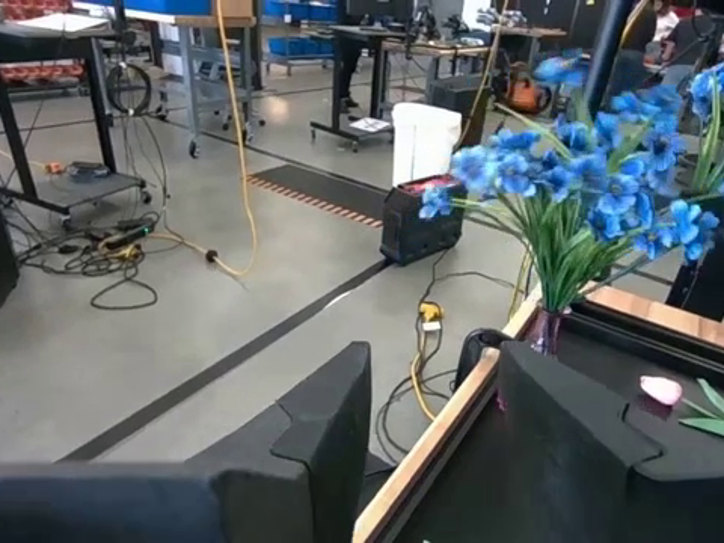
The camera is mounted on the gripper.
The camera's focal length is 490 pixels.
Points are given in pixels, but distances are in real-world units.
Give an estimate of the distance between the spot at [261, 139] and the spot at [115, 323]. Reply in plain English.
Answer: ~9.3 feet
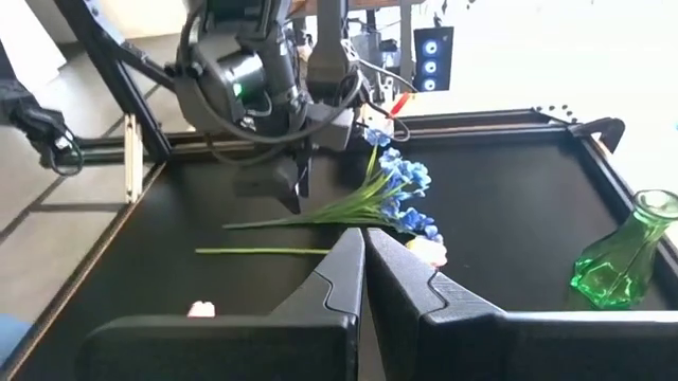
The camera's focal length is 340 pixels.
Give an estimate of the distance between the spot at [668, 328] and the spot at [449, 287]. Reply in plain English.
Answer: ~0.1 feet
